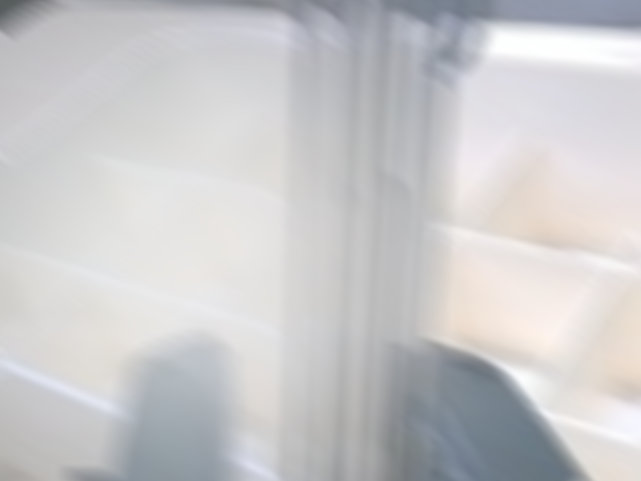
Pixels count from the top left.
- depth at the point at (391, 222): 8.1 cm.
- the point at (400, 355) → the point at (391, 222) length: 1.1 cm.
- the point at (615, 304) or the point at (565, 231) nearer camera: The point at (615, 304).
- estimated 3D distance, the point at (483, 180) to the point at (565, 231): 3.6 cm.
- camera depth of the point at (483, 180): 39.5 cm.
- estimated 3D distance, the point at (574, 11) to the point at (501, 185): 169.0 cm.
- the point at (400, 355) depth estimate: 8.3 cm.
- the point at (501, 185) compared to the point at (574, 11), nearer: The point at (501, 185).
